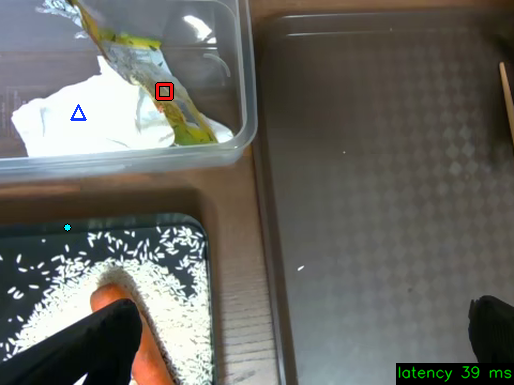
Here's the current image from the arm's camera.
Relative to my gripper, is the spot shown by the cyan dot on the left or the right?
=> Left.
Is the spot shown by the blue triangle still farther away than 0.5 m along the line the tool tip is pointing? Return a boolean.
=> False
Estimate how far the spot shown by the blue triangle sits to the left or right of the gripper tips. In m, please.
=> 0.195 m to the left.
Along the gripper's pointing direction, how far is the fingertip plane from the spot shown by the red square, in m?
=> 0.208 m.
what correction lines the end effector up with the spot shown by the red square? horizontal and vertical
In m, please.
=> 0.111 m to the left; 0.024 m up.
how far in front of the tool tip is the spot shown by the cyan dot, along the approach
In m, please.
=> 0.178 m.
